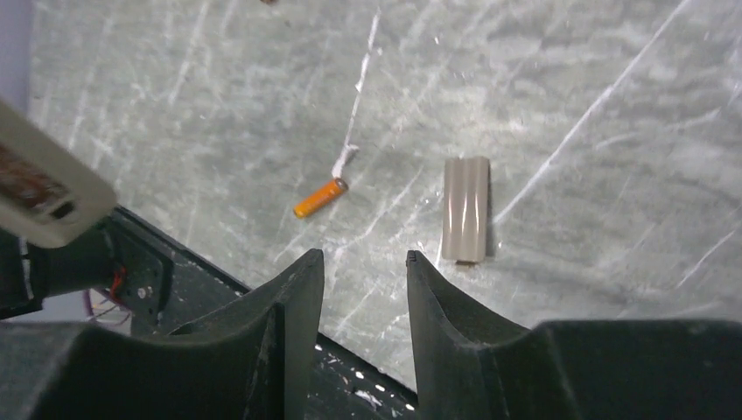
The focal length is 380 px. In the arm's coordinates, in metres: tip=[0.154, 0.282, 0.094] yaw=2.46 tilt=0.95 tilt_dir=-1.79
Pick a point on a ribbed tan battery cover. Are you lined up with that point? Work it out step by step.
Ribbed tan battery cover: pixel (464, 210)
Going straight down, the gripper lands at: (441, 235)
Offset right in the picture: about 0.013 m
Offset up in the picture: about 0.014 m
Picture right, in the arm's axes = (cos(yaw), sin(yaw)) = (cos(2.46), sin(2.46)) = (-0.777, 0.630)
Picture up, in the arm's axes = (-sin(yaw), cos(yaw)) = (-0.630, -0.777)
Move = offset right * picture right + offset up * picture up = 0.013 * (-0.777, 0.630) + 0.014 * (-0.630, -0.777) = (-0.019, -0.003) m
New position = tip + move = (0.154, 0.282) + (-0.019, -0.003) = (0.135, 0.279) m
Length of the move = sqrt((-0.019)^2 + (-0.003)^2) = 0.019 m
Lined up (within 0.02 m)? 0.019 < 0.02, so yes
